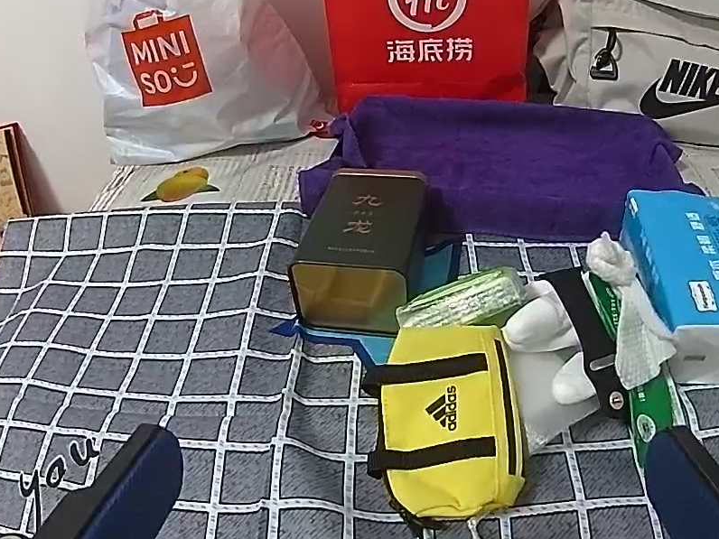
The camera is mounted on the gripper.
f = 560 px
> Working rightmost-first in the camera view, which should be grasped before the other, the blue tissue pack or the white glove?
the blue tissue pack
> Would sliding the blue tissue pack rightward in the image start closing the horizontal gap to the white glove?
no
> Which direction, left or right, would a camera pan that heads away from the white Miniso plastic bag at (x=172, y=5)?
right
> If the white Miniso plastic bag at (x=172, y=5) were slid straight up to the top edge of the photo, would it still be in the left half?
yes
